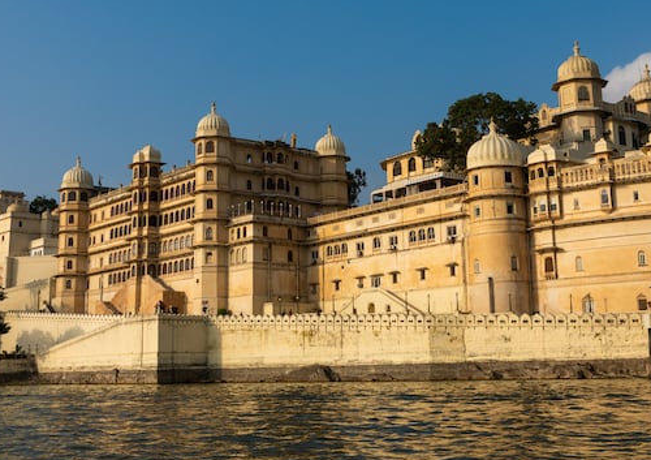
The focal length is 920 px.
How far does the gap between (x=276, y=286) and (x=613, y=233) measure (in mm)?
30303

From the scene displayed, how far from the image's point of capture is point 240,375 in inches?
2374

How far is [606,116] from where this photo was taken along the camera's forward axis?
7434 centimetres

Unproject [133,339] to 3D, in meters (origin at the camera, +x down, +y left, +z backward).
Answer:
(7.22, 12.69, -61.49)

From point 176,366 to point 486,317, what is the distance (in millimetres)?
20635

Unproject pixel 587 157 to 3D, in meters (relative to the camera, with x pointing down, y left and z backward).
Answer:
(-5.54, -19.93, -69.58)

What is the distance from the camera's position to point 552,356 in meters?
51.1

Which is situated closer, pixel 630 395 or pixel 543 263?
pixel 630 395

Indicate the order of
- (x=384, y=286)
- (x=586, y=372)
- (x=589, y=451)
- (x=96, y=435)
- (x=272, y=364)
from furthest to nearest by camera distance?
(x=384, y=286)
(x=272, y=364)
(x=586, y=372)
(x=96, y=435)
(x=589, y=451)

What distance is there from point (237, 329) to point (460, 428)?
110 ft

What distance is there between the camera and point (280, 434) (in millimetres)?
29794

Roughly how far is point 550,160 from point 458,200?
7.68 metres

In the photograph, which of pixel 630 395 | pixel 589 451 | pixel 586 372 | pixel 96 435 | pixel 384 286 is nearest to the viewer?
pixel 589 451

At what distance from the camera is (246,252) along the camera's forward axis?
260 feet

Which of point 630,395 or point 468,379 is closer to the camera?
point 630,395

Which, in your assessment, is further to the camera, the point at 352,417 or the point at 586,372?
the point at 586,372

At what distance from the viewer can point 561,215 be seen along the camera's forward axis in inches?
2466

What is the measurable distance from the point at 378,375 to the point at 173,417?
21.0 metres

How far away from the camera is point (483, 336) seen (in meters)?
53.3

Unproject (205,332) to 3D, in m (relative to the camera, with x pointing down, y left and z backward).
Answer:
(6.85, 8.03, -61.99)

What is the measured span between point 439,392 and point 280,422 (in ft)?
43.4

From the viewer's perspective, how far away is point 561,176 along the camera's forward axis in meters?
63.1

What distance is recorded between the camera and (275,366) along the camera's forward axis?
2332 inches
